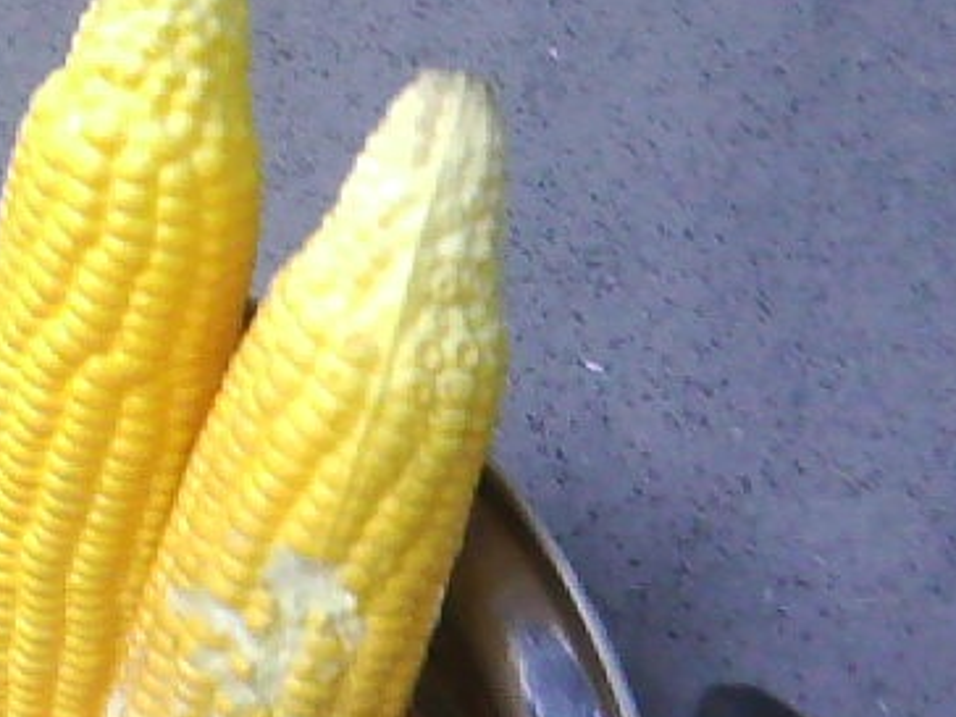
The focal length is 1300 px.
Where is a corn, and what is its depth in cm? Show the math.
Pixel: (290, 600)
Opposite edges: (172, 524), (437, 609)
Size in the image = √((437 - 172)² + (609 - 524)²) = 278 px
True size ≈ 4.4 cm
Distance from the camera = focal length × true size / size in the image = 1300 × 4.4 / 278 = 20.6 cm
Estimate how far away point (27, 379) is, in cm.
21.1
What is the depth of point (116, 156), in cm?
19.3
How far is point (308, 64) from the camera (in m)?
0.481
